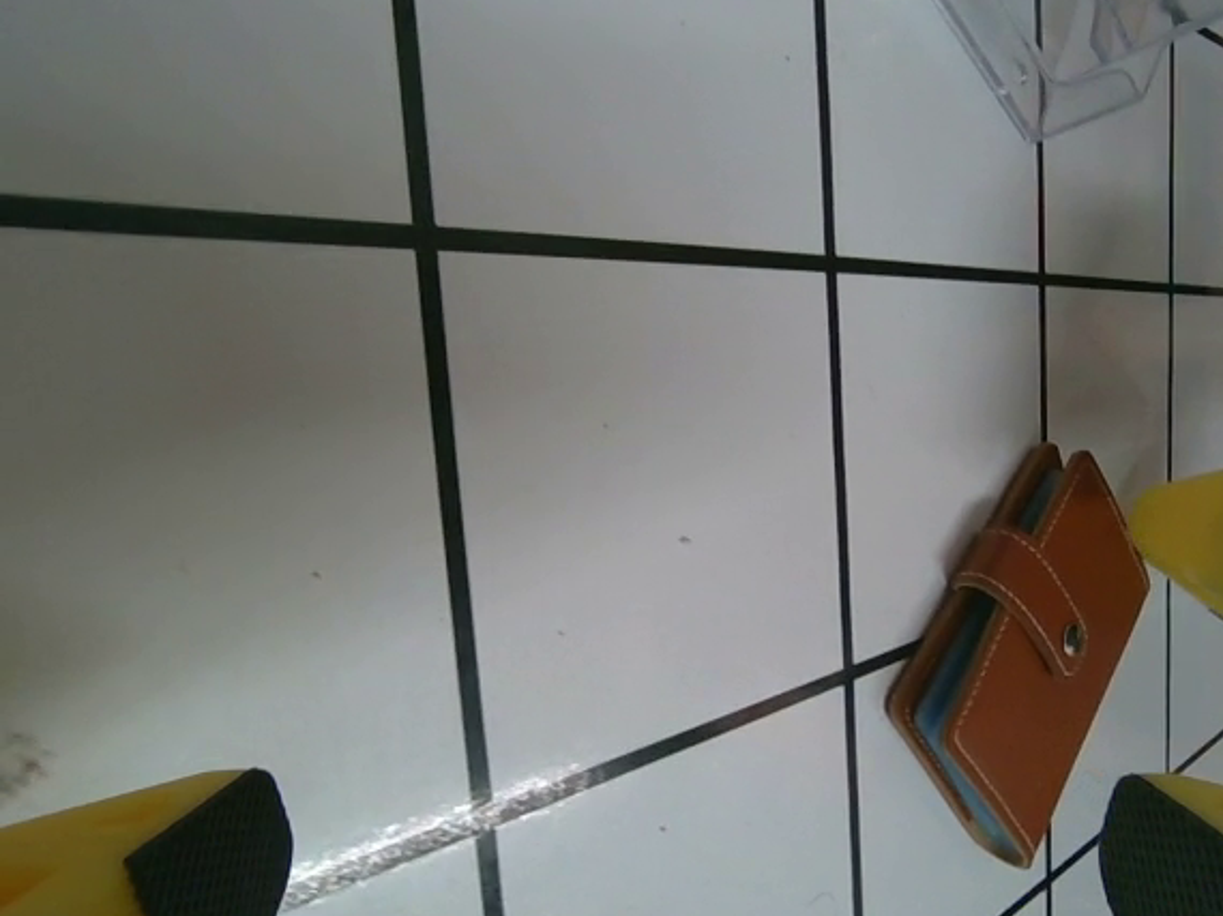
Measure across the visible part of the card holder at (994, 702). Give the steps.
Real span ≈ 11.4 cm
Edges: (950, 804), (1095, 465)
Apparent span = √((1095 - 950)² + (804 - 465)²) = 369 px
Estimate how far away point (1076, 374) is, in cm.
27.9
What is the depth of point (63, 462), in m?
0.108
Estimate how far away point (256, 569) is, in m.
0.123
